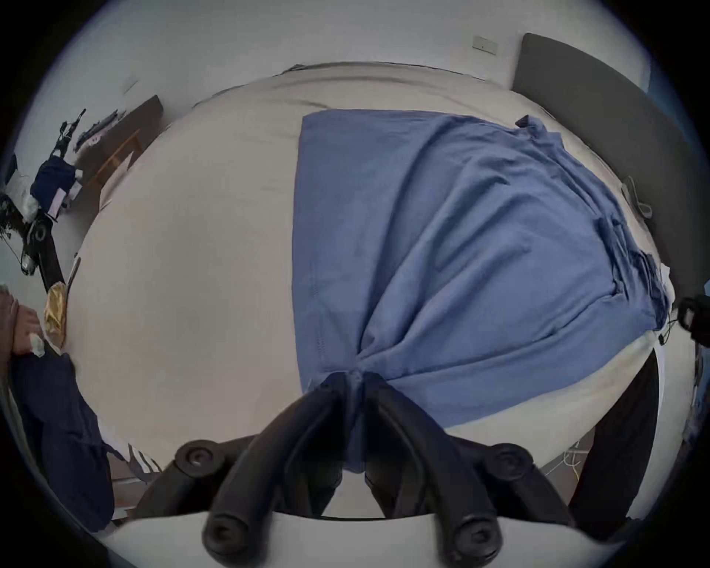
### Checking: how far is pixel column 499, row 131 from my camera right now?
Approximately 25.5 centimeters.

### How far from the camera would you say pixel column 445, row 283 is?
Approximately 15.2 centimeters.

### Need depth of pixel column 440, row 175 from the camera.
Approximately 19.9 centimeters.

